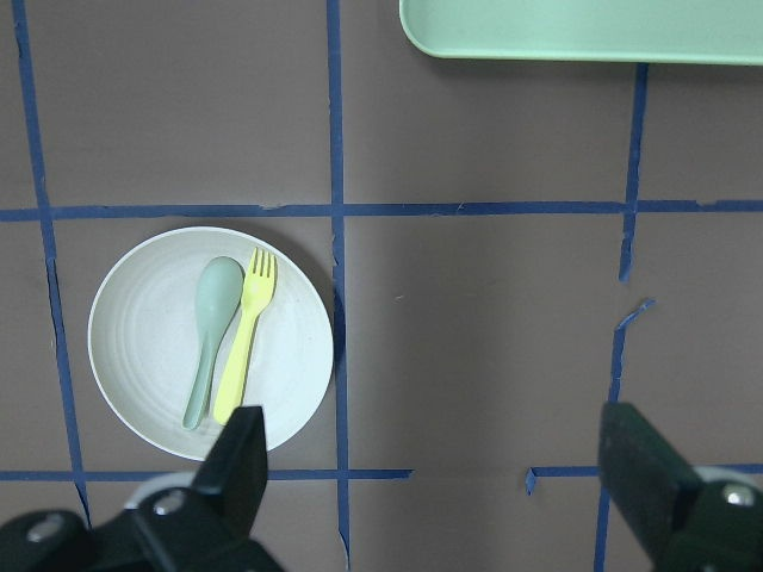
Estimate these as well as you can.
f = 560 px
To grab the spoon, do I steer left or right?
Left

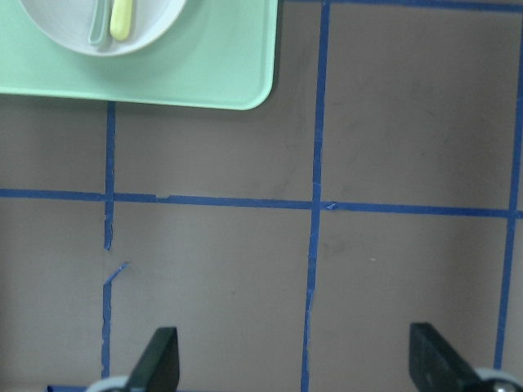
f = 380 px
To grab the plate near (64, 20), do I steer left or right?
Left

